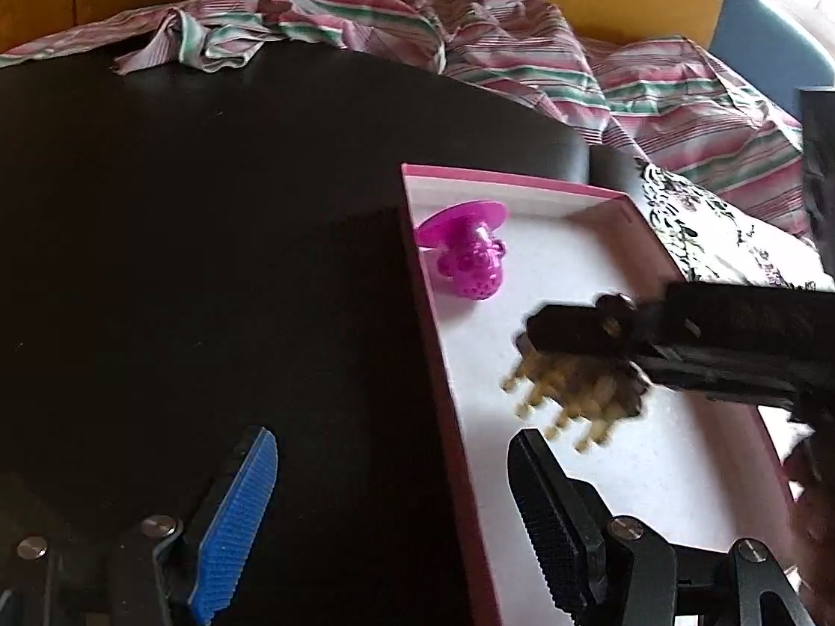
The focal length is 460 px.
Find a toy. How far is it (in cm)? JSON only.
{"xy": [465, 256], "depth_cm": 24.8}
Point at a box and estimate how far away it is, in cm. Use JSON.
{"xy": [447, 388], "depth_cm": 19.3}
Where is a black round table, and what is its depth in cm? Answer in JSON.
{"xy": [132, 277], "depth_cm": 24.4}
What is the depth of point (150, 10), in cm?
56.1
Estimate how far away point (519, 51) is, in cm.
62.8
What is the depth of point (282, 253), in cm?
27.5
